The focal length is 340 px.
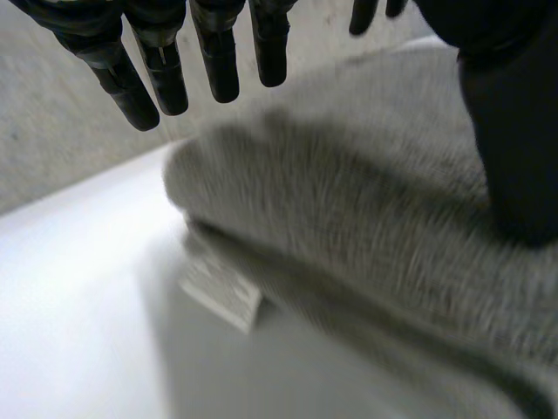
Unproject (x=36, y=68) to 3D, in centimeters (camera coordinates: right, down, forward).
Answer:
(-36.3, -21.4, 50.5)

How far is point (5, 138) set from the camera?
20.05 inches

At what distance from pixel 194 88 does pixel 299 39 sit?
0.25m

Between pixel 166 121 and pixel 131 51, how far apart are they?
0.12 m

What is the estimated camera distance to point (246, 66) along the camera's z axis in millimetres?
661

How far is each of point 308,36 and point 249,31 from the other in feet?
0.44

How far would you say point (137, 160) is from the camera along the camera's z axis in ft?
1.93

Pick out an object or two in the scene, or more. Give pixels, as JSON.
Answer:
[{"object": "towel", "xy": [366, 236]}, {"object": "white label", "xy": [222, 288]}]

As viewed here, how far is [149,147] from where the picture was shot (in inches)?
24.03

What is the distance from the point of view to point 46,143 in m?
0.54

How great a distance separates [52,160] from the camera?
1.788 feet

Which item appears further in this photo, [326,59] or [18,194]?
[326,59]

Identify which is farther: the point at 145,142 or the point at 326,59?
the point at 326,59

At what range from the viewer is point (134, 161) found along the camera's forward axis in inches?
23.09

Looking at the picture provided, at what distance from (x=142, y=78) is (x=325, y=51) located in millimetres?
388

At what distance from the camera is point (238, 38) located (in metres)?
0.64

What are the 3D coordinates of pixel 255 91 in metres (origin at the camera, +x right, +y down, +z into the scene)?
(-0.048, -0.242, 0.681)
